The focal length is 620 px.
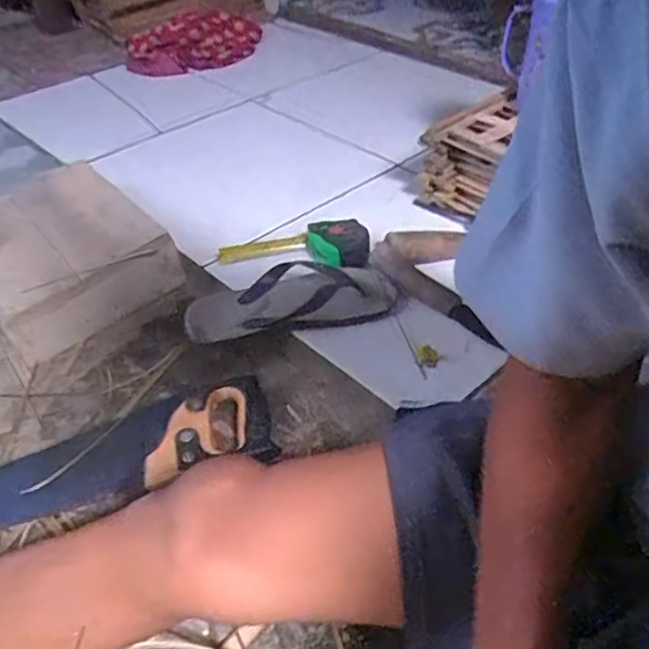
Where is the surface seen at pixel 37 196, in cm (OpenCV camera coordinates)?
(-42.5, -19.0, 91.3)

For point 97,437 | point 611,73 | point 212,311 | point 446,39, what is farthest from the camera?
point 446,39

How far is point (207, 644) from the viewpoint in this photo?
508mm

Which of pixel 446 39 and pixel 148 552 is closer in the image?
pixel 148 552

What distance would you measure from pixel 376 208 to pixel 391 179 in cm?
6.9

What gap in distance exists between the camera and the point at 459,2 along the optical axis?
4.382ft

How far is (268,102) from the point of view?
1225 millimetres

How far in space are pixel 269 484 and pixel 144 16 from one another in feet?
3.503

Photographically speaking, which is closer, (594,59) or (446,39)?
(594,59)

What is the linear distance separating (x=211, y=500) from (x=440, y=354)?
1.129ft

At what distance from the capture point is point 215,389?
27.53 inches

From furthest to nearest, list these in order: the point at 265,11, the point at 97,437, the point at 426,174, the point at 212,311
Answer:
1. the point at 265,11
2. the point at 426,174
3. the point at 212,311
4. the point at 97,437

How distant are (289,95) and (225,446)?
2.703ft

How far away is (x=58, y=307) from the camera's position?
76.7 centimetres

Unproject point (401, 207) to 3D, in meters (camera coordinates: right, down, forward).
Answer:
(0.115, -0.174, 0.921)

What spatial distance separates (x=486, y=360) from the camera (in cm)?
67.8

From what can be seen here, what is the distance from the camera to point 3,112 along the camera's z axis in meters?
1.115

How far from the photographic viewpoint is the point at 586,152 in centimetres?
24.1

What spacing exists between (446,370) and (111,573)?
1.297 ft

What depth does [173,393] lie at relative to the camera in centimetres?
70.5

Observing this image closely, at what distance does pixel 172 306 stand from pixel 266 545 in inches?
19.35

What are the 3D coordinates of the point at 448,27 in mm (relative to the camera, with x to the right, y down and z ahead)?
(273, -652, 1353)

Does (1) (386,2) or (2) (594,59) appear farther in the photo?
(1) (386,2)
